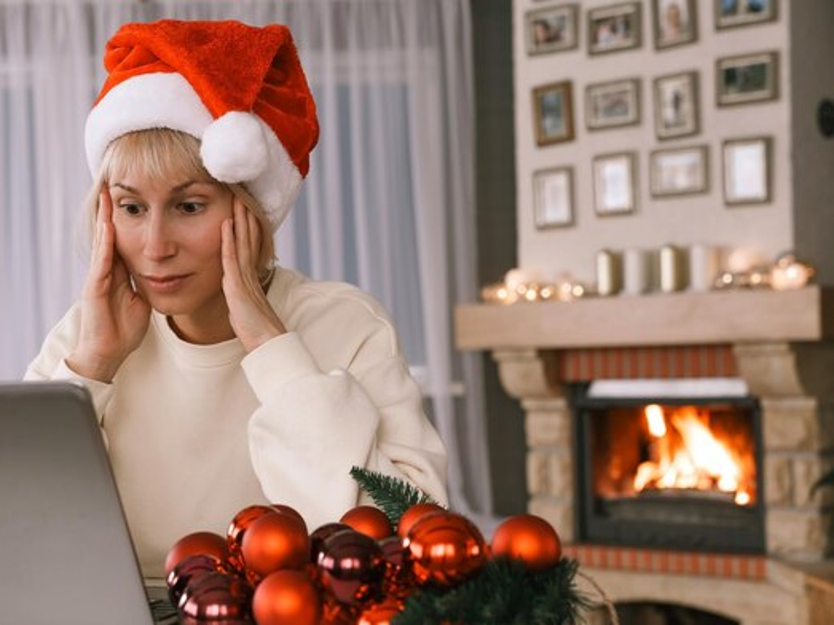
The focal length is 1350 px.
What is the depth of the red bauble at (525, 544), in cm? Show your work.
Edge pixels: (490, 544), (561, 544)
True span ≈ 4.4 cm
Span in pixels = 561 − 490 = 71 px
Distance = focal length × true span ÷ span in pixels = 1350 × 4.4 ÷ 71 = 83.7 cm
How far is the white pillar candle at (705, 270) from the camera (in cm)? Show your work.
Edge pixels: (704, 245), (704, 290)
True span ≈ 13.8 cm
Span in pixels = 290 − 245 = 45 px
Distance = focal length × true span ÷ span in pixels = 1350 × 13.8 ÷ 45 = 414.0 cm
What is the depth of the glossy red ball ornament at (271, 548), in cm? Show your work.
Edge pixels: (240, 545), (309, 545)
True span ≈ 4.4 cm
Span in pixels = 309 − 240 = 69 px
Distance = focal length × true span ÷ span in pixels = 1350 × 4.4 ÷ 69 = 86.1 cm
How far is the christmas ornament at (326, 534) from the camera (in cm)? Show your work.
Edge pixels: (310, 559), (348, 525)
True span ≈ 3.4 cm
Span in pixels = √((348 − 310)² + (559 − 525)²) = 51 px
Distance = focal length × true span ÷ span in pixels = 1350 × 3.4 ÷ 51 = 90.0 cm
